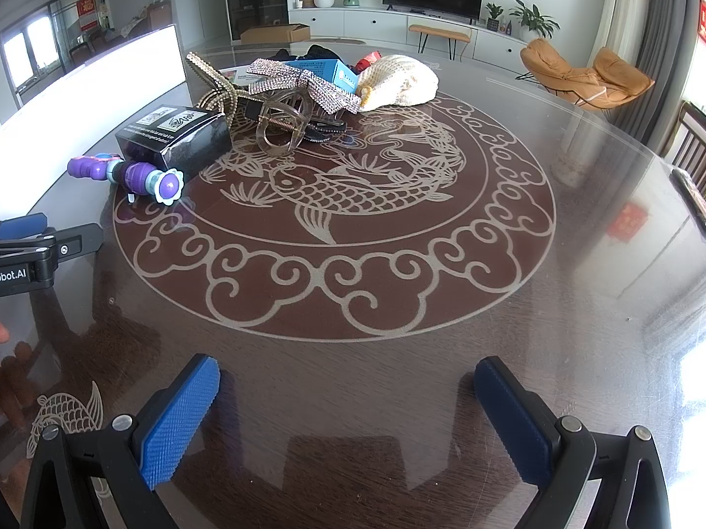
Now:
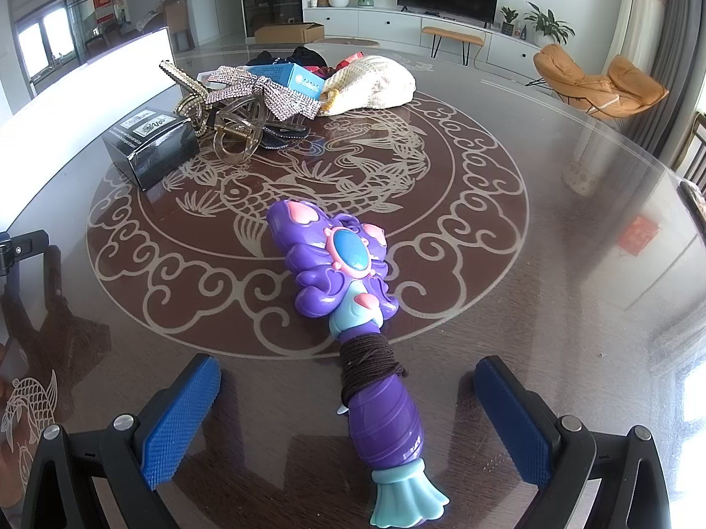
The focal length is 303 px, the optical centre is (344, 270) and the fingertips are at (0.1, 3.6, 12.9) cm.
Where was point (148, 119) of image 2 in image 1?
[172, 115]
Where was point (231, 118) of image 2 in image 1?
[281, 108]
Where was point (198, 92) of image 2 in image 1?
[223, 88]
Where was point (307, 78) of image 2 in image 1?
[347, 74]
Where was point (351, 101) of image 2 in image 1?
[382, 98]
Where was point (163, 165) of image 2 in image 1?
[198, 158]
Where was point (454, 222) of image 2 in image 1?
[498, 209]
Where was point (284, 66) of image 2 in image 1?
[325, 61]
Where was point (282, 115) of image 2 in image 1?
[329, 108]
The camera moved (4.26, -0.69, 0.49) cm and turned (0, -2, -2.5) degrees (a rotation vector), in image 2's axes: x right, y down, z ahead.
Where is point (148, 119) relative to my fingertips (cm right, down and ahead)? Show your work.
In image 1: (172, 115)
Lens distortion: too large to triangulate
Estimated depth ≈ 19.3 cm
Right of the camera ≈ -16.6 cm
Down from the camera ≈ -12.8 cm
Offset = (right, down, depth) − fingertips = (-16.6, -12.8, 19.3) − (0.1, 3.6, 12.9) = (-16.7, -16.4, 6.4) cm
Between the fingers? no
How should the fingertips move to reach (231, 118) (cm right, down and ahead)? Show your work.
In image 1: (281, 108)
Lens distortion: too large to triangulate
Estimated depth ≈ 17.4 cm
Right of the camera ≈ -7.5 cm
Down from the camera ≈ -10.2 cm
Offset = (right, down, depth) − fingertips = (-7.5, -10.2, 17.4) − (0.1, 3.6, 12.9) = (-7.6, -13.8, 4.5) cm
Between the fingers? no
